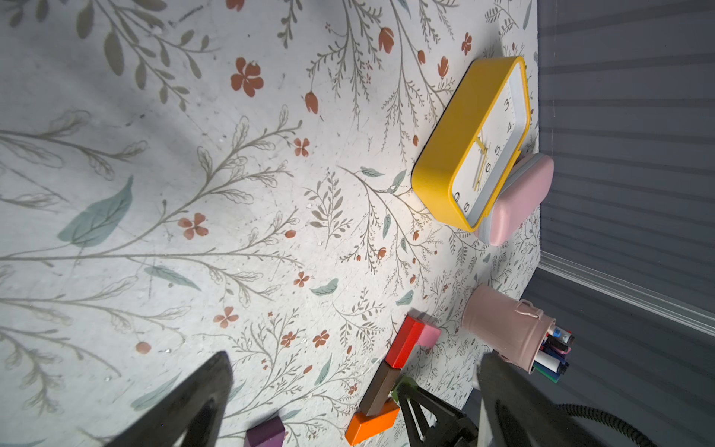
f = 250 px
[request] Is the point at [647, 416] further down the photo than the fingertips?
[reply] yes
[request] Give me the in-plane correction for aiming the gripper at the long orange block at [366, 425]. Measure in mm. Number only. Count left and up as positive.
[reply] -11, -253
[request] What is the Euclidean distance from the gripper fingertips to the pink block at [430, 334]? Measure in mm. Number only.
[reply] 284
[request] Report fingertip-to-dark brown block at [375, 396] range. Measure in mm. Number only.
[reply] 250
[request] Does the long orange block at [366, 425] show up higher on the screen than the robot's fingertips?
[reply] no
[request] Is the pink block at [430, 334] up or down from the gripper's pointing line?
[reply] down
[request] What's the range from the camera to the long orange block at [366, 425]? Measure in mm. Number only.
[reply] 302
